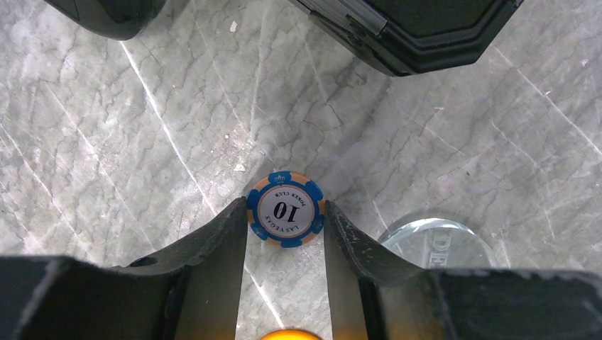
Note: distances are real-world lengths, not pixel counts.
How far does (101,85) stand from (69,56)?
1.8 centimetres

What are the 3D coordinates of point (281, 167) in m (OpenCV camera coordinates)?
(-0.009, -0.002, 0.148)

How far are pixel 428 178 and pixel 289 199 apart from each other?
68 mm

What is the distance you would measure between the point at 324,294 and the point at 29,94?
0.18 meters

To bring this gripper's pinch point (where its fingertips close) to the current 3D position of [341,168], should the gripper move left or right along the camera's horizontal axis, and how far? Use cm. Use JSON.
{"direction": "right", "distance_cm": 2.6}

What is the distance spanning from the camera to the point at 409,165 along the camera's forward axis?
146 millimetres

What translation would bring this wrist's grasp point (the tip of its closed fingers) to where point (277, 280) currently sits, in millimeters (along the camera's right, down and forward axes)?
(-6, 41, 16)

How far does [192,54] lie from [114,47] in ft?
0.12

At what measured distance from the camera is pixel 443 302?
0.03 meters

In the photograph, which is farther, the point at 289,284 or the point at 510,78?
the point at 289,284

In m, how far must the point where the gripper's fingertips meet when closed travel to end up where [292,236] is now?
0.01

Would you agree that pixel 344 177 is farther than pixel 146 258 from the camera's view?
Yes

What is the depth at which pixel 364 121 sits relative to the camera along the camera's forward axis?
14.1 centimetres

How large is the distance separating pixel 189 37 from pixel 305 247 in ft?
0.37

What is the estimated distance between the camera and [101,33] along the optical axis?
122 millimetres

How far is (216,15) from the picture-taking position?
0.13 m

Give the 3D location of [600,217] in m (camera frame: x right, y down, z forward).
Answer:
(0.148, 0.023, 0.149)

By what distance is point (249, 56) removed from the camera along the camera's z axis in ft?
0.44

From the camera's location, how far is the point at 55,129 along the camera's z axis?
0.15 meters

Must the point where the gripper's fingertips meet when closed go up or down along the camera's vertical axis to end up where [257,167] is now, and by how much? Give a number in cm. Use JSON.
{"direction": "up", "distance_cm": 2.0}

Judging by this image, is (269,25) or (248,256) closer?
(269,25)

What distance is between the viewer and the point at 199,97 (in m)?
0.14

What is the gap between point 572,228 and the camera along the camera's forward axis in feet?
0.50

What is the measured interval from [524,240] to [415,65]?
12.4cm

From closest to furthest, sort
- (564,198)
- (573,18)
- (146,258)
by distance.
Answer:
(146,258)
(573,18)
(564,198)

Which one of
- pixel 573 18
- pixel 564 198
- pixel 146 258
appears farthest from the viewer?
pixel 564 198

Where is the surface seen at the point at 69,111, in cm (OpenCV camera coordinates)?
(-10.9, -2.9, 14.4)
